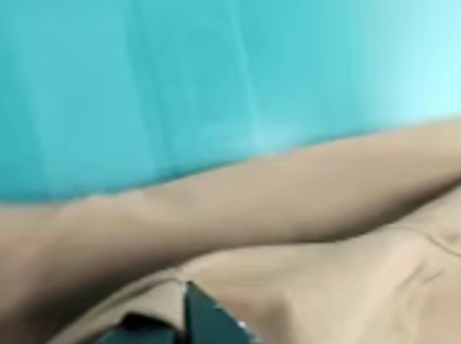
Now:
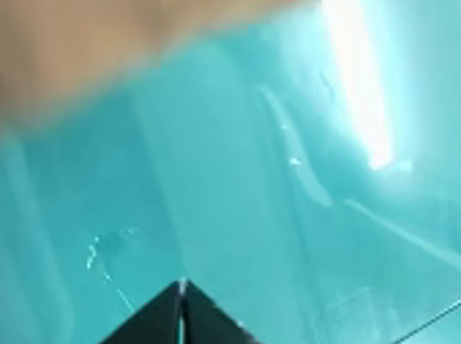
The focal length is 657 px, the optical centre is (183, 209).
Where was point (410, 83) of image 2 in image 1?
out of view
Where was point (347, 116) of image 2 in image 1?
out of view
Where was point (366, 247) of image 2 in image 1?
out of view
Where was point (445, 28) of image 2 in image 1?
out of view
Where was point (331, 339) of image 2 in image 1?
out of view
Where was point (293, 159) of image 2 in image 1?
out of view
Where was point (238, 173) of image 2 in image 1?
out of view
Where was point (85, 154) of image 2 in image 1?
out of view
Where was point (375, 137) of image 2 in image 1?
out of view
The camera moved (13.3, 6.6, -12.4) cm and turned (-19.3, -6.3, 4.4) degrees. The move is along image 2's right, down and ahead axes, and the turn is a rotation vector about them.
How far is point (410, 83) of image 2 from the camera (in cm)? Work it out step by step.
Match in image 1: out of view, so can't triangulate
Depth ~ 54.5 cm
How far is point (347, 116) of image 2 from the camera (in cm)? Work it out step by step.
Match in image 1: out of view, so can't triangulate
Depth ~ 51.9 cm
